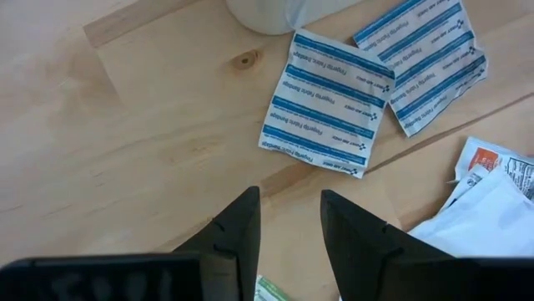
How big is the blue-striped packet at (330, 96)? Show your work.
Real size ≈ 6.7 cm
Edge pixels: (308, 163), (348, 46)
Size in the image = √((348 − 308)² + (163 − 46)²) = 124 px
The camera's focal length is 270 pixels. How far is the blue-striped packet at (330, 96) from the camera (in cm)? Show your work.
Depth = focal length × real size ÷ size in the image = 270 × 6.7 ÷ 124 = 14.6 cm
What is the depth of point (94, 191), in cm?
15.1
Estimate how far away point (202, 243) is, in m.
0.063
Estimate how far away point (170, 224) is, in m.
0.157
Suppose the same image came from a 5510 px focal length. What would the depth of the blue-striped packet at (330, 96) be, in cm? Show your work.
Depth = focal length × real size ÷ size in the image = 5510 × 6.7 ÷ 124 = 297.7 cm
